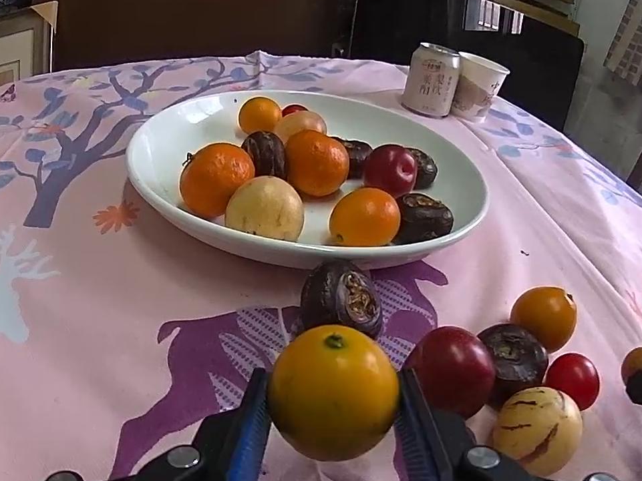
Planning a pinch grasp: is the orange located at x=316, y=160 narrower than the 19 mm finger gap?
Answer:
no
Judging by the image, how wide do you think the yellow tomato located at x=335, y=386 is, in millimetres?
Answer:
36
How distant is the orange located at x=316, y=160 from the white plate located at x=179, y=130, in millimetres?
Answer:
130
Say which is more distant from the camera: the yellow tomato located at x=335, y=386 or the orange located at x=316, y=160.
Answer:
orange
I want to know how far the white plate is from the camera. Use millimetres.
Answer:
299
